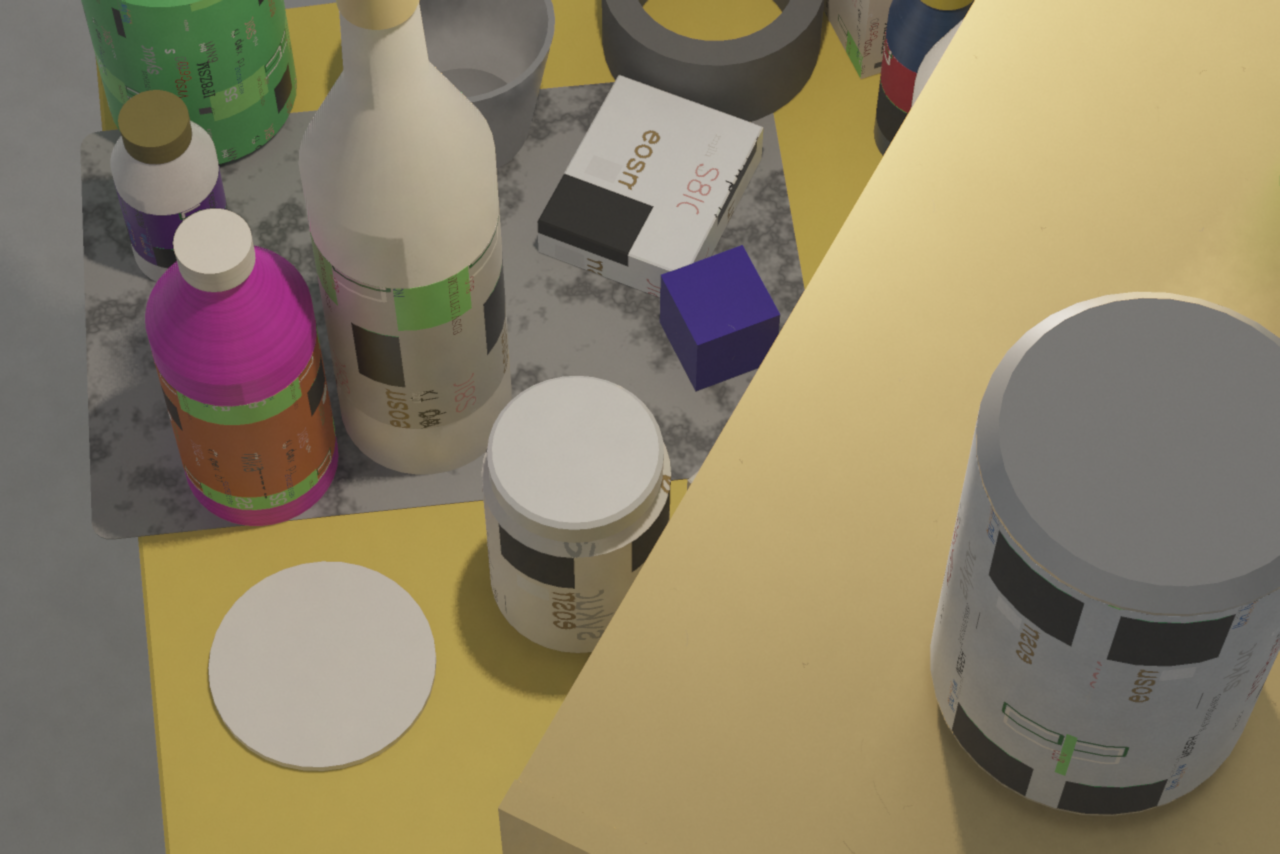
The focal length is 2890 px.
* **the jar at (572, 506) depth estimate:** 1.12 m
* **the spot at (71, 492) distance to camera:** 2.02 m
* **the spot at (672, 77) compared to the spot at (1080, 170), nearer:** the spot at (1080, 170)
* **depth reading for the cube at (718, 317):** 1.25 m
